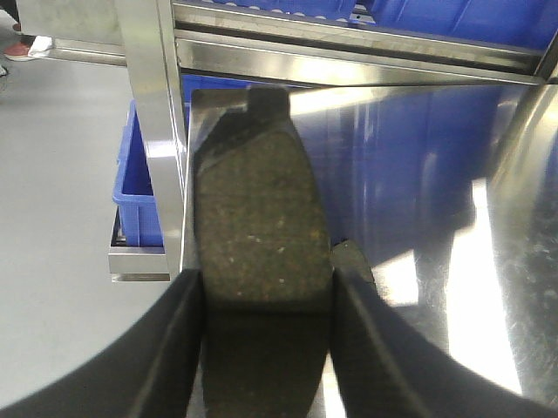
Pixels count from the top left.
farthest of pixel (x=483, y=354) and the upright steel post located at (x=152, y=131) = upright steel post located at (x=152, y=131)
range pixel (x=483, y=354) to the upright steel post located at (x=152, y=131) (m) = 0.51
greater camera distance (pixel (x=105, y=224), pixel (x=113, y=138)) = pixel (x=113, y=138)
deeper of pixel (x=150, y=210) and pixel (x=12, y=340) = pixel (x=12, y=340)
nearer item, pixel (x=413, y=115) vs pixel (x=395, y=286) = pixel (x=395, y=286)
